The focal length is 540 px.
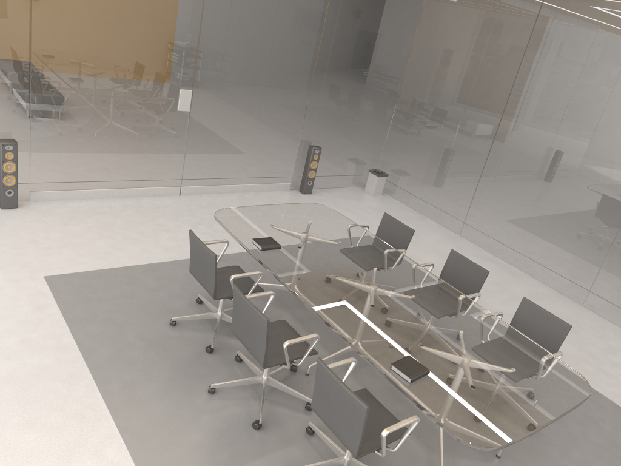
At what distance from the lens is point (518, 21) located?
6.66 m

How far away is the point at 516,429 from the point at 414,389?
570mm

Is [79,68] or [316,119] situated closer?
[79,68]

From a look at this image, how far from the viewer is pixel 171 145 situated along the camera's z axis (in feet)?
21.1

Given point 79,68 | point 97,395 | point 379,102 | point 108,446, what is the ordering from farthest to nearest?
point 379,102 → point 79,68 → point 97,395 → point 108,446

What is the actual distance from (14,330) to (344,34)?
212 inches

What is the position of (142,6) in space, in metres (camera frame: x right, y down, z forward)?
(-1.73, -2.33, 5.55)

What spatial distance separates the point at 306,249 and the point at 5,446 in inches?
95.7

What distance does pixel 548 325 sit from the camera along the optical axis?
4.11m

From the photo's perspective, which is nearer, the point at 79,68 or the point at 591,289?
the point at 79,68

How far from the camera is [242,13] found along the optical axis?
6212 mm

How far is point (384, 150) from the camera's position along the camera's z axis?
8632 mm

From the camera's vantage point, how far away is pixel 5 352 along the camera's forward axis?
3.64 m

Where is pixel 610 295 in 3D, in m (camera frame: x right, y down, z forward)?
(3.39, 0.70, 6.07)

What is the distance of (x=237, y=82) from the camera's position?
656 cm

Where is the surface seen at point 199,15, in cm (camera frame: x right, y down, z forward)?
(-123, -240, 593)

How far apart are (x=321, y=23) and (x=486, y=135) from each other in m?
2.61

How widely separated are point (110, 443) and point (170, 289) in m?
1.77

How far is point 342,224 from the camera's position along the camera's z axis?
508cm

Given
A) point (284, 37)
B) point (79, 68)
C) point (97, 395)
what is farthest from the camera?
point (284, 37)

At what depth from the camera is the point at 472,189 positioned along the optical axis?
739cm

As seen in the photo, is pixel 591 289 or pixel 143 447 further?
pixel 591 289

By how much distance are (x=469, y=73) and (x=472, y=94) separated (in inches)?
11.2
